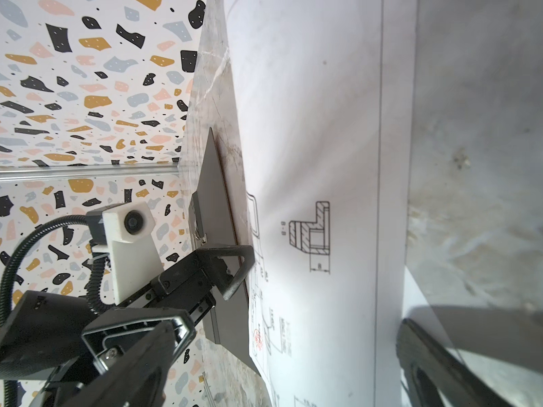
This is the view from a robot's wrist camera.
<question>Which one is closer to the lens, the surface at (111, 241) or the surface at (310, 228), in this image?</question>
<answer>In the comparison between the surface at (111, 241) and the surface at (310, 228), the closer to the camera is the surface at (310, 228).</answer>
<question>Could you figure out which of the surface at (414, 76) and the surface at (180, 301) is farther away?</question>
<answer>Comparing how far the surface at (414, 76) and the surface at (180, 301) are from the camera, the farther is the surface at (180, 301).</answer>
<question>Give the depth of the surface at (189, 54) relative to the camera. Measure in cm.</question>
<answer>The camera is separated from the surface at (189, 54) by 44.4 cm.</answer>
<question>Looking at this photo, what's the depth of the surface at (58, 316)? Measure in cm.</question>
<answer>The surface at (58, 316) is at a depth of 21.8 cm.</answer>
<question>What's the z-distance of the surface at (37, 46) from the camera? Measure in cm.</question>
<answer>The surface at (37, 46) is at a depth of 39.2 cm.</answer>
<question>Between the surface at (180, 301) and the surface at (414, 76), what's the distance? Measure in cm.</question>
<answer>The distance of the surface at (180, 301) from the surface at (414, 76) is about 24.9 cm.</answer>
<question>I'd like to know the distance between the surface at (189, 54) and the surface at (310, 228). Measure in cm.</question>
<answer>The actual distance between the surface at (189, 54) and the surface at (310, 228) is close to 45.7 cm.</answer>
